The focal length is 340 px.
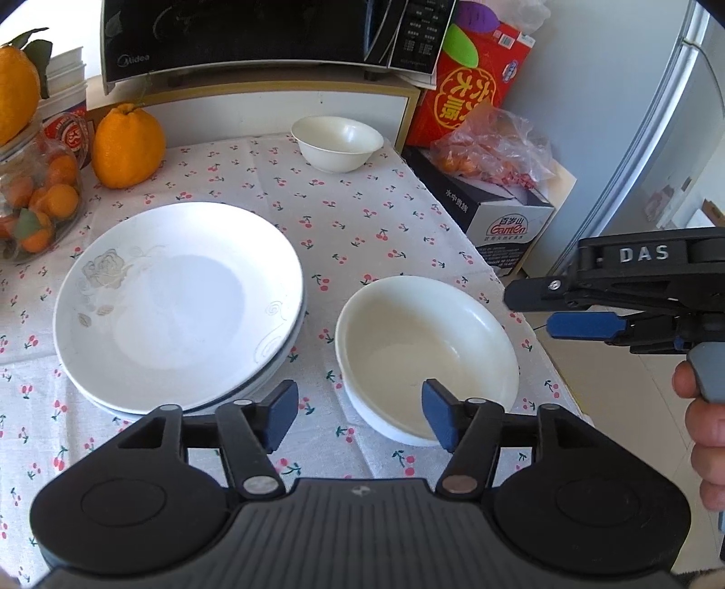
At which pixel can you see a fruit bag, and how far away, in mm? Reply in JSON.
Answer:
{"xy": [493, 145], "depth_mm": 527}

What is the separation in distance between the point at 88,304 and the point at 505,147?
625mm

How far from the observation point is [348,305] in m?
0.192

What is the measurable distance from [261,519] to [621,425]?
3.133 ft

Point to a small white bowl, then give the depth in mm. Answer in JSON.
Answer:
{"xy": [337, 142], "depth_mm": 407}

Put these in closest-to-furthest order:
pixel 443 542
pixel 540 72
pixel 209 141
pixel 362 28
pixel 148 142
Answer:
pixel 443 542 → pixel 148 142 → pixel 362 28 → pixel 209 141 → pixel 540 72

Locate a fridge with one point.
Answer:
(657, 136)

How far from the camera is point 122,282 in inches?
7.94

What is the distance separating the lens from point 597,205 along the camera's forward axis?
22.22 inches

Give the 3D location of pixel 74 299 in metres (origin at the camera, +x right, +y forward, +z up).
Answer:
(-0.194, 0.168, 0.006)

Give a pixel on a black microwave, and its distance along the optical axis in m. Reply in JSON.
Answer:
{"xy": [272, 36], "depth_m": 0.290}

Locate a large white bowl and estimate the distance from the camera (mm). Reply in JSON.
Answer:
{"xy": [425, 349], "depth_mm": 215}

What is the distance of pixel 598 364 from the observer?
75.1cm

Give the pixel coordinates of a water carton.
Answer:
[493,213]

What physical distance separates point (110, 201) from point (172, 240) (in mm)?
150

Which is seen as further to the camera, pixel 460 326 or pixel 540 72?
pixel 540 72

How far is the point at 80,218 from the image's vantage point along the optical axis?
25.5 centimetres

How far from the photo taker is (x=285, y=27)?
28.7cm

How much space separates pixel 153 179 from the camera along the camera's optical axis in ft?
1.049

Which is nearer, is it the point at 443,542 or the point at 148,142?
the point at 443,542

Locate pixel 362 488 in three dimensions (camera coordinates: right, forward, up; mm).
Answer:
(0, 59, -35)

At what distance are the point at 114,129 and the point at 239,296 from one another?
24.1 cm

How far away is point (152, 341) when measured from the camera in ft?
0.635
